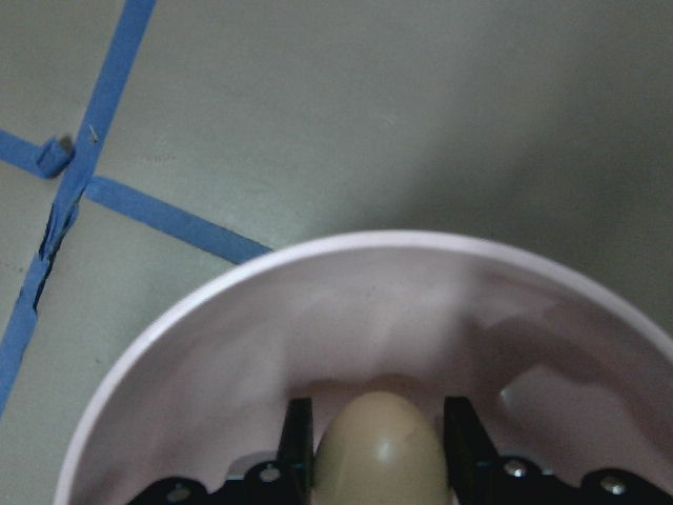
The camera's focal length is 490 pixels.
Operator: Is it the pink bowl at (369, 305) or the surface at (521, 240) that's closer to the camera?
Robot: pink bowl at (369, 305)
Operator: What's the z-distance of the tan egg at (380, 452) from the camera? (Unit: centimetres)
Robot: 13.0
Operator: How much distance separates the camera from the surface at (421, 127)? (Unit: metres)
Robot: 0.164
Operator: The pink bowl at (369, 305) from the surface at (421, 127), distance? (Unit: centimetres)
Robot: 6.4
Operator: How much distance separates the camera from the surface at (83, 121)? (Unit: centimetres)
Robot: 17.2
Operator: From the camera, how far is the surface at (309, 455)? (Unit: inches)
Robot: 5.3
